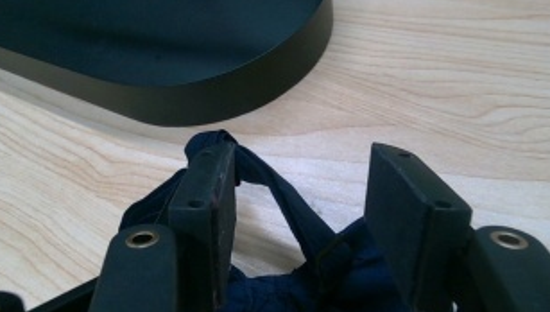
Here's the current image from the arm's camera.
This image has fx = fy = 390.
Seen from the camera, the surface at (260, 97) lies at a depth of 19.4 cm.
Seen from the camera, the surface at (425, 203) lies at a depth of 7.4 cm.
Seen from the camera, the surface at (443, 160) lies at a depth of 16.5 cm.
Seen from the camera, the surface at (543, 226) lies at a depth of 14.3 cm.
Seen from the camera, the surface at (192, 31) lies at a depth of 24.4 cm.
Seen from the camera, the surface at (169, 287) lies at a depth of 5.8 cm.
The depth of the surface at (51, 103) is 23.1 cm.
